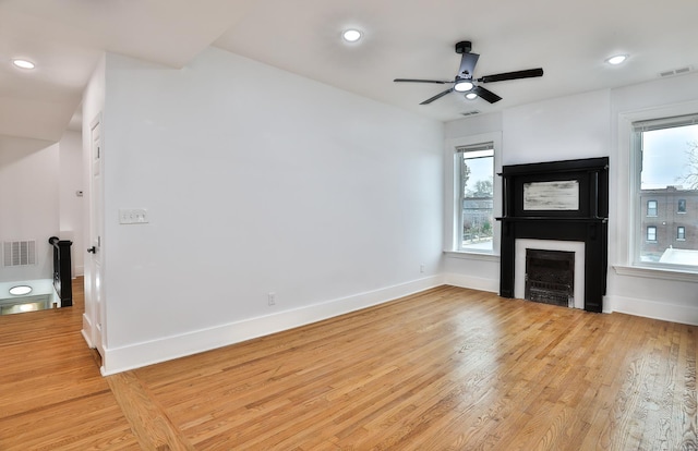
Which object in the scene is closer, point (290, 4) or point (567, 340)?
point (290, 4)

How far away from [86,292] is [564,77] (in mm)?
5727

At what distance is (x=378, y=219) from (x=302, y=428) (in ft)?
10.6

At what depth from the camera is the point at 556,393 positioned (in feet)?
8.23

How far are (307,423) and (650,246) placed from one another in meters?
4.66

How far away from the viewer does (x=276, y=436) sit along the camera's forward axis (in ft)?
6.67

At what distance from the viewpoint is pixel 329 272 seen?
435 centimetres

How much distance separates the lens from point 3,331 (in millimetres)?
3646

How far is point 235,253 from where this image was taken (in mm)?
3473

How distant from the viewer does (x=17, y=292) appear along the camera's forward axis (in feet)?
19.2

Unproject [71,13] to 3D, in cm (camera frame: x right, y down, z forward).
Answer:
(-173, -132, 223)

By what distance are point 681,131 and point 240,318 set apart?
17.7ft

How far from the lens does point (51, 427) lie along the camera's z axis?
6.89 ft

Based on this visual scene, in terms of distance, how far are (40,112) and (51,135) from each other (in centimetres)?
147

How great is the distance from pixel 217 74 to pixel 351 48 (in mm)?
1269

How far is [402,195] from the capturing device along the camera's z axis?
5367 mm

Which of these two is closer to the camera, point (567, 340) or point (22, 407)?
point (22, 407)

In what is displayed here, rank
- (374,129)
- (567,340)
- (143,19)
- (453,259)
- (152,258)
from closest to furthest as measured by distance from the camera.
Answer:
(143,19) < (152,258) < (567,340) < (374,129) < (453,259)

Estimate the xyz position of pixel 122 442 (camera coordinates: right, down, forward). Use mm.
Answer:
(-1250, 1202, 1972)

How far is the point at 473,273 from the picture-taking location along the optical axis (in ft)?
19.1

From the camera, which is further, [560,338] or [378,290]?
[378,290]

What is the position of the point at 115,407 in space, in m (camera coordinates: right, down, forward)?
(-1.52, 1.19, 2.32)

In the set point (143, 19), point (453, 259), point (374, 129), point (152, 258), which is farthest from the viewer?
point (453, 259)
